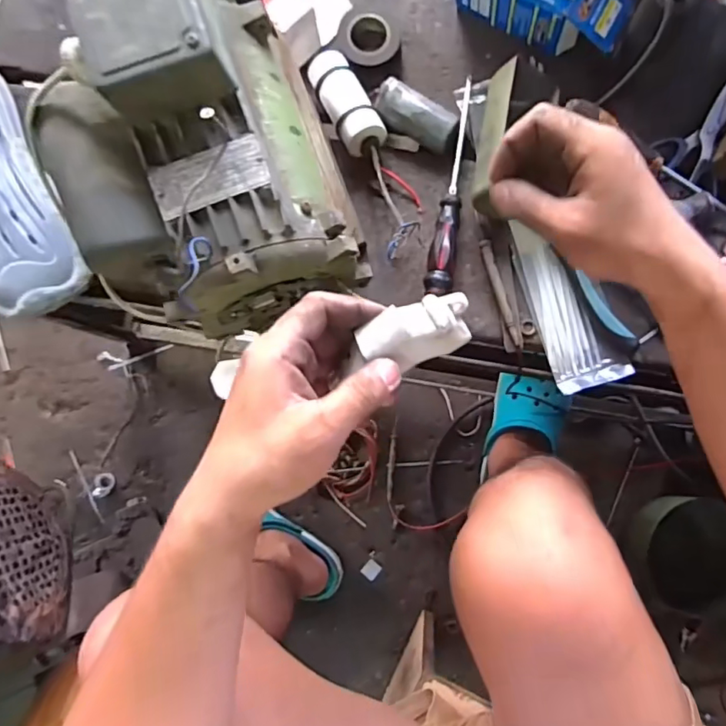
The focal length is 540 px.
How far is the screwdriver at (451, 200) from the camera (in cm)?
54.5
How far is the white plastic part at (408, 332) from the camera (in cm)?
32.7
